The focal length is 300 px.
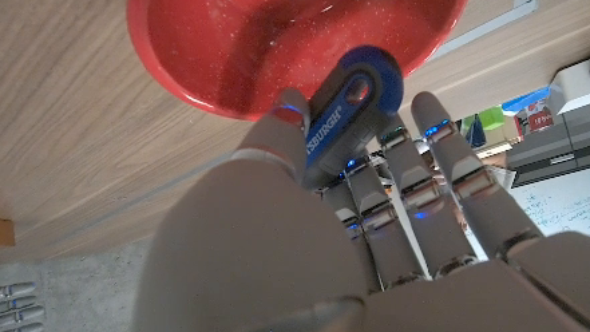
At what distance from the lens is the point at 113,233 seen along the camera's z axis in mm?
817

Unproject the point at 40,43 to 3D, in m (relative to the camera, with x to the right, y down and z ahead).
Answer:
(-0.150, -0.065, 0.214)

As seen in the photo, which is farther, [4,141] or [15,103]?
[4,141]

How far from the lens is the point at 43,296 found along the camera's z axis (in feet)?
3.13

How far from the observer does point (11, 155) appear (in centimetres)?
34.0

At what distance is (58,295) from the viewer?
97.8 centimetres

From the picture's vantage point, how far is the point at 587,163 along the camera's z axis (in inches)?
56.80

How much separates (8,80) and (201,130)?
151mm

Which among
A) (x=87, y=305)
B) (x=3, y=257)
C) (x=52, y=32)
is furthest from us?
(x=87, y=305)

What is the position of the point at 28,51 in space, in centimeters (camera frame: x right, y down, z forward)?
(-16.0, -6.2, 21.8)

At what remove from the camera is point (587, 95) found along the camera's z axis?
1.194 ft

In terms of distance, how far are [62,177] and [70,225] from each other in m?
0.31

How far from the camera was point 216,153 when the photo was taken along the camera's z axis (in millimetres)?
438

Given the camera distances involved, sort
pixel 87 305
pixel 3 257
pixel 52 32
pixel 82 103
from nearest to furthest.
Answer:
1. pixel 52 32
2. pixel 82 103
3. pixel 3 257
4. pixel 87 305

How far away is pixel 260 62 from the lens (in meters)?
0.22

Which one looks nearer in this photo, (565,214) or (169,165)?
(169,165)

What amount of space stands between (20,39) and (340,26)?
188mm

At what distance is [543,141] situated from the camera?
1.60 metres

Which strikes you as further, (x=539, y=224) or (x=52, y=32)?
(x=539, y=224)

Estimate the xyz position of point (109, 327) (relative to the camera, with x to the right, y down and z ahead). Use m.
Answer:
(-0.613, 0.501, 1.040)

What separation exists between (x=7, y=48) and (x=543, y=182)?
6.888 feet

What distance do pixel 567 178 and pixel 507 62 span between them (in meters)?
1.72

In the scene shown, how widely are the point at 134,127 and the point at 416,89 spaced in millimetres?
315
